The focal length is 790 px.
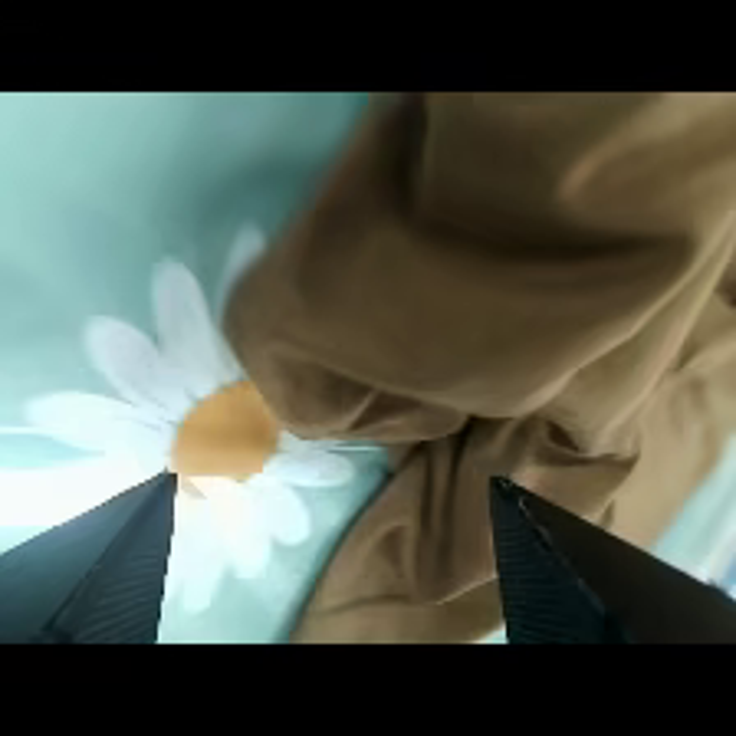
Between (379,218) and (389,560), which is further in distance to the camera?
(389,560)

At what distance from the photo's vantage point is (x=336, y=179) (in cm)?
20.2

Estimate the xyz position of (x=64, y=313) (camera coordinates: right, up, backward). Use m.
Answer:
(-0.060, 0.014, -0.168)

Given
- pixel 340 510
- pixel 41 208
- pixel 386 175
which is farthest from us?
pixel 340 510

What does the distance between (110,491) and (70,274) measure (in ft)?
0.194

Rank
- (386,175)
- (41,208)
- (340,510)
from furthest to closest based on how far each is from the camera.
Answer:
(340,510) → (386,175) → (41,208)

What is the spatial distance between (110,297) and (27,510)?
0.054 meters

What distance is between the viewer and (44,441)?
0.178 metres

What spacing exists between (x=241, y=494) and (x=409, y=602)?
0.110 metres

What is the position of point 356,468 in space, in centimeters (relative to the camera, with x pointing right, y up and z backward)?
(0.5, -3.0, -26.9)

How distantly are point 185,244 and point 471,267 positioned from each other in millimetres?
80

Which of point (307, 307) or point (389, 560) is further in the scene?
point (389, 560)

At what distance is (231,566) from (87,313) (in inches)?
4.12

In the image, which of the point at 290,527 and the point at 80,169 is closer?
the point at 80,169

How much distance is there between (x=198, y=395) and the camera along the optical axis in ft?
0.670

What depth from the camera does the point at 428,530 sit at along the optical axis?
0.946ft

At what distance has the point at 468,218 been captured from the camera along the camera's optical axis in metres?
0.213

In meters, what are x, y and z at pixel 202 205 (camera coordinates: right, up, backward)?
(-0.032, 0.040, -0.181)

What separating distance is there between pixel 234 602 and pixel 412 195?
0.139m

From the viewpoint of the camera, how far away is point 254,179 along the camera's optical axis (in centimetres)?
18.8

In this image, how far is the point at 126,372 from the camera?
0.609 feet

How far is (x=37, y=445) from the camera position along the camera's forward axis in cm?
17.7

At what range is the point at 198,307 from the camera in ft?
0.631
